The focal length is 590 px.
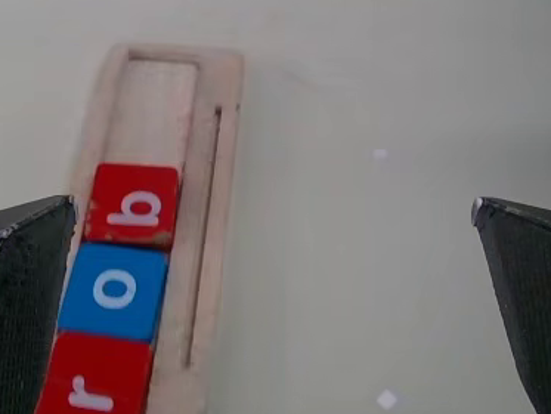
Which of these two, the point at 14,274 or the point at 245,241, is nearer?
the point at 14,274

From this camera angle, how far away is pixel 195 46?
25.1 cm

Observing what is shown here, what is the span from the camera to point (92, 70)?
9.43 inches

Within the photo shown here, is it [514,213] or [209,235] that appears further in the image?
[209,235]

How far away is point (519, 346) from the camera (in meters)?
0.094

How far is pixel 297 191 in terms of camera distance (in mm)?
223

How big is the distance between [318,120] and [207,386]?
114mm

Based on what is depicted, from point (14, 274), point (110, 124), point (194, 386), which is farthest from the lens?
point (110, 124)

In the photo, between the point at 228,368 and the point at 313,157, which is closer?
the point at 228,368

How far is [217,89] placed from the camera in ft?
0.789

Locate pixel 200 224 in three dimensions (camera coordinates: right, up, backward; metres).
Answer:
(-0.028, -0.006, -0.210)

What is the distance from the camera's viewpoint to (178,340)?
0.189m

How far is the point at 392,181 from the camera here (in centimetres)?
23.0

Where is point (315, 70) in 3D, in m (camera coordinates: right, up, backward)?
(0.017, 0.059, -0.253)

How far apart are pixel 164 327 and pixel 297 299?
46mm

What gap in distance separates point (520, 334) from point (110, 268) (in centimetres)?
13.7

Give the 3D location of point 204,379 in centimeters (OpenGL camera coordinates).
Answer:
(-2.3, -5.4, -18.5)

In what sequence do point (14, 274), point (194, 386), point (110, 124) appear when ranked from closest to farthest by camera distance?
point (14, 274) < point (194, 386) < point (110, 124)

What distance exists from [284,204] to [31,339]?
0.146m

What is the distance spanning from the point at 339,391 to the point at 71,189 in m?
0.117

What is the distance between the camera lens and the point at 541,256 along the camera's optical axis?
86 mm

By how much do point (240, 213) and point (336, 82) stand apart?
7.7 cm

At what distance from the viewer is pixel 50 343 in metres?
0.088
